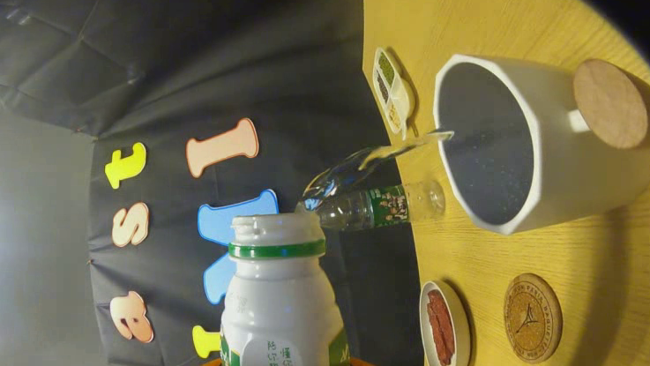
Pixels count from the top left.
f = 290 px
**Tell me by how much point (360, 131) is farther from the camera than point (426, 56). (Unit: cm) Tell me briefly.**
Approximately 55.6 centimeters.

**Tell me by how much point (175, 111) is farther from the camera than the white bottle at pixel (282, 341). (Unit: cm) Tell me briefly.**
Approximately 91.2 centimeters.

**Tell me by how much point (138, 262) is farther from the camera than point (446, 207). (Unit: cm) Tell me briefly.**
Approximately 49.2 centimeters.

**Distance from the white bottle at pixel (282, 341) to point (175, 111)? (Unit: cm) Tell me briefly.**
Somewhere around 113.7 centimeters.

